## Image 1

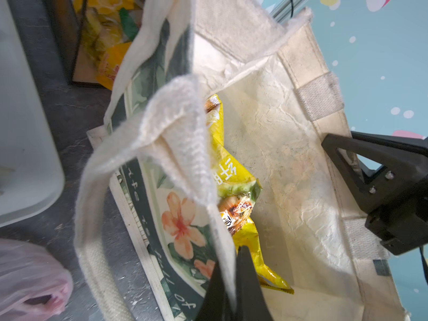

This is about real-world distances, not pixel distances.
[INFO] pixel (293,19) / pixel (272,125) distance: 0.10 metres
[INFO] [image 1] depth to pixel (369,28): 0.42 metres
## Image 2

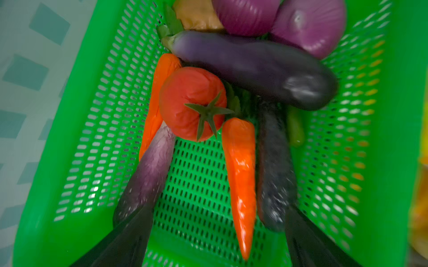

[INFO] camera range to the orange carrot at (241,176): 0.16 metres
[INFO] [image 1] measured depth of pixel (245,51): 0.10 metres
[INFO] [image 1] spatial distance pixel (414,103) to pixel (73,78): 0.69 metres
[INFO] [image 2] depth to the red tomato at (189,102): 0.14 metres
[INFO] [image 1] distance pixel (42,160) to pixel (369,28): 0.72 metres
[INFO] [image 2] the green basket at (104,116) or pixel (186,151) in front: the green basket at (104,116)
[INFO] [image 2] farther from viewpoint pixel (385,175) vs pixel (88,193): pixel (88,193)
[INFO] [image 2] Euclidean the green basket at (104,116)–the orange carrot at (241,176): 0.16 metres
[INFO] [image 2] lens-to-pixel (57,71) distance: 0.20 metres
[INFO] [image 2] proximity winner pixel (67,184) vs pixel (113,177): pixel (67,184)
